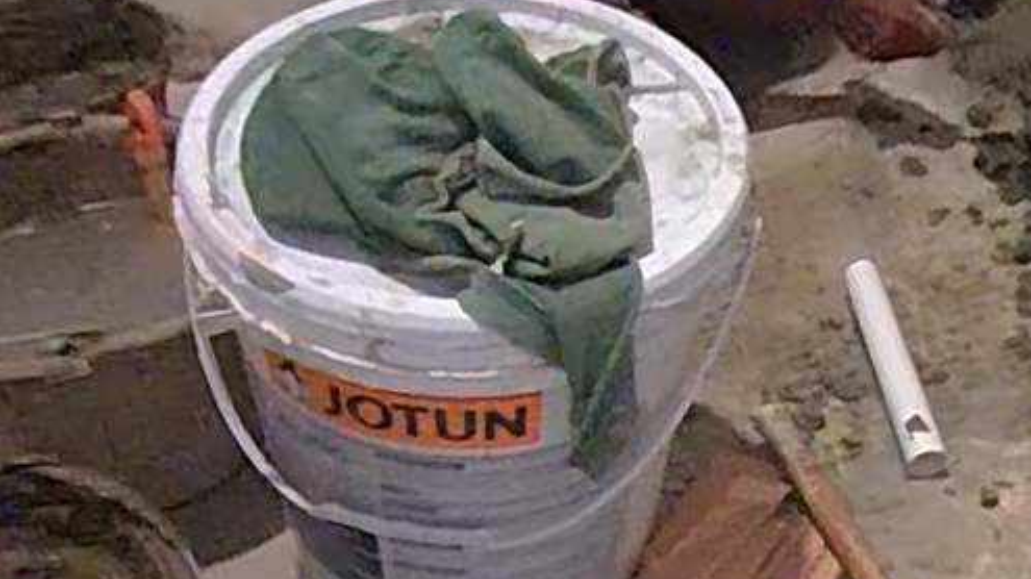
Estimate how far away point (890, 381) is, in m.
0.97
